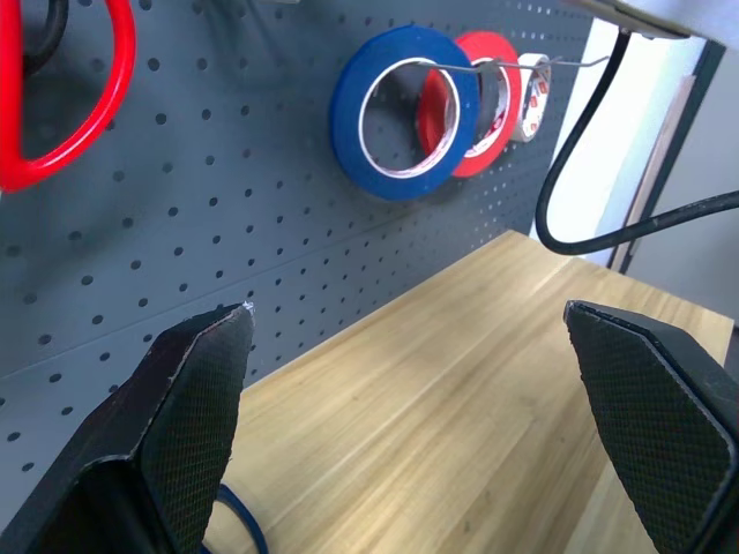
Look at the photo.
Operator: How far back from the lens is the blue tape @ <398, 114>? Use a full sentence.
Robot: The z-distance from the camera to the blue tape @ <398, 114> is 14.2 inches.
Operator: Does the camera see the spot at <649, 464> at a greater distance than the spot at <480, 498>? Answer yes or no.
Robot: No
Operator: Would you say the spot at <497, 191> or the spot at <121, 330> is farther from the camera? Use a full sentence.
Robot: Between the spot at <121, 330> and the spot at <497, 191>, the one that lies farther from the camera is the spot at <497, 191>.
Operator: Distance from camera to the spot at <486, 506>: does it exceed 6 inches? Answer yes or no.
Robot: Yes
